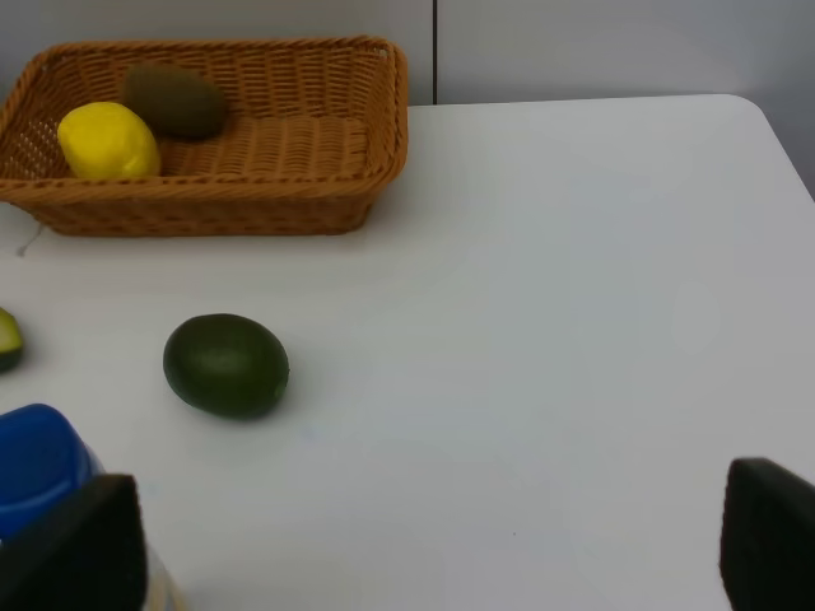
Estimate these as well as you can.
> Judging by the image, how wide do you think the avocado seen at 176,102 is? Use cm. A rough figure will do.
The breadth of the avocado seen at 176,102 is about 5 cm.
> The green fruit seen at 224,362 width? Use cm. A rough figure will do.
To fit around the green fruit seen at 224,362, the fingers should spread 7 cm.
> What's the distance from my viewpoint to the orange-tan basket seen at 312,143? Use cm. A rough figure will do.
The camera sees the orange-tan basket seen at 312,143 at a depth of 65 cm.
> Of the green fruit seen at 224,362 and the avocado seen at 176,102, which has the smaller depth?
Looking at the green fruit seen at 224,362 and the avocado seen at 176,102, what sits nearer the lens is the green fruit.
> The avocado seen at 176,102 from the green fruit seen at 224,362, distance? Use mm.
The straight-line distance between the avocado seen at 176,102 and the green fruit seen at 224,362 is 278 mm.
